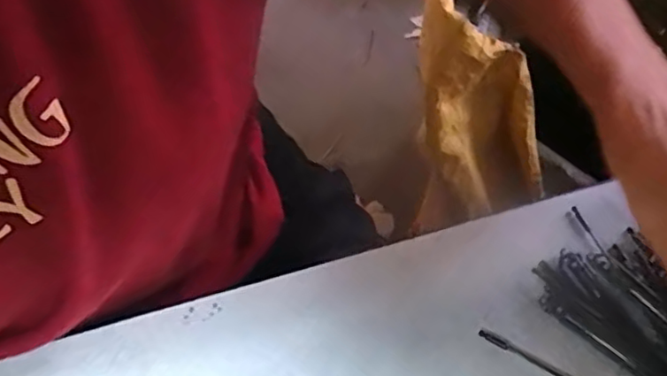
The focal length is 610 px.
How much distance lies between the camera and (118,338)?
349mm

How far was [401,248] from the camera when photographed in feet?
1.123

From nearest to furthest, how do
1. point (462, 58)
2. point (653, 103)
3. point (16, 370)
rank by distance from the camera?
1. point (653, 103)
2. point (16, 370)
3. point (462, 58)

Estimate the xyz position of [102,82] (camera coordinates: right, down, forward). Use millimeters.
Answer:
(-78, -36, 229)

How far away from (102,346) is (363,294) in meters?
0.141

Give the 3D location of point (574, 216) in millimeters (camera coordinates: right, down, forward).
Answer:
(140, 16, 335)

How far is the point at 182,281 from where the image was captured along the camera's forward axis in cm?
38.3

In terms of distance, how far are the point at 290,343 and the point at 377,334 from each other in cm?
4.7

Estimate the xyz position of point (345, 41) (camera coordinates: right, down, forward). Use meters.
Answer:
(0.035, -0.322, 1.367)

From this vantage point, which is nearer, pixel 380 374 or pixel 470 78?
pixel 380 374

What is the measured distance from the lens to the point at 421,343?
1.054 feet

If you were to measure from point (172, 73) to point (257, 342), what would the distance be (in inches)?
6.25

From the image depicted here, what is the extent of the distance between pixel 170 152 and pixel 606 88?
7.39 inches

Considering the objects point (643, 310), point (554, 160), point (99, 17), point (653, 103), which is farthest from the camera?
point (554, 160)

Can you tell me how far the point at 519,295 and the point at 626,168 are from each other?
10.4cm

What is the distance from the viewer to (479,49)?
46.9cm

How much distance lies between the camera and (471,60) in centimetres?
47.2

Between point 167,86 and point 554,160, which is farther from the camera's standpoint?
point 554,160

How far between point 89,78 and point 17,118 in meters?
0.026

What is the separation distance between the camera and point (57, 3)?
205 millimetres

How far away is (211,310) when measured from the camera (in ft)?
1.143

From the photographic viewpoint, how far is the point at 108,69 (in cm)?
22.7

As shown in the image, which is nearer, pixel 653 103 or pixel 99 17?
pixel 99 17
